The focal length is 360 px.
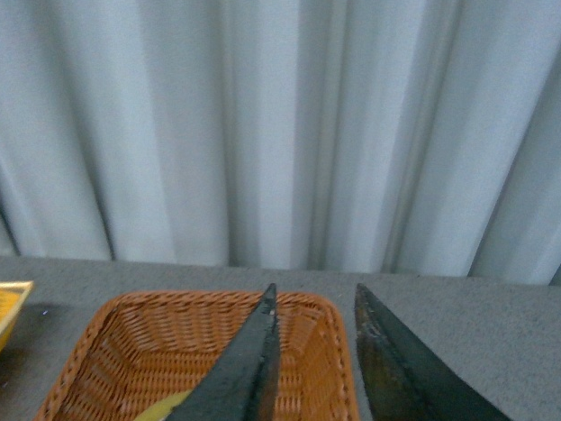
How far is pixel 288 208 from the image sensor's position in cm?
46.8

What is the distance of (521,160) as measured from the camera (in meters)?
0.468

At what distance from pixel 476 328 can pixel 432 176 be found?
0.197m

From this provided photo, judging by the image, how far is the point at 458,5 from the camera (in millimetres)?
373

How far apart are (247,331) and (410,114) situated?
38.7cm

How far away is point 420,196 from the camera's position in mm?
497

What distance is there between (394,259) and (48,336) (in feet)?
1.531

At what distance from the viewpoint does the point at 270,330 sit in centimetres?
7.8

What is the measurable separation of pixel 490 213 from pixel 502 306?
0.124 metres

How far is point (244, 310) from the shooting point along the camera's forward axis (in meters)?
0.367

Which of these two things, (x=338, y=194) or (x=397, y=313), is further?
(x=338, y=194)

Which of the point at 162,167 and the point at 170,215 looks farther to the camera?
the point at 170,215

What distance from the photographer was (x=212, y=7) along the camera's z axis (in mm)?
365

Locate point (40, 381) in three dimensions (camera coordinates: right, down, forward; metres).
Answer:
(-0.242, 0.173, 0.357)

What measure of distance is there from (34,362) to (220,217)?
0.852ft

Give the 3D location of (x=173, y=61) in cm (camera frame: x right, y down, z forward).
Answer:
(-11.0, -15.3, 36.7)

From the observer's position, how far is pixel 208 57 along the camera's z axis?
1.250 ft

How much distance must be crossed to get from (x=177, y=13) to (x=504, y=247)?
52.6cm

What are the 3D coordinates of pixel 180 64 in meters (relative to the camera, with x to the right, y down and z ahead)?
(-0.104, -0.151, 0.370)

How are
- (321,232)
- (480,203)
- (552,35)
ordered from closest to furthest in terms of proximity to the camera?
(552,35) < (480,203) < (321,232)

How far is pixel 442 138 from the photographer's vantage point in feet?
1.472

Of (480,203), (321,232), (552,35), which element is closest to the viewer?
(552,35)

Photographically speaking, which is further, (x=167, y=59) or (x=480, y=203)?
(x=480, y=203)
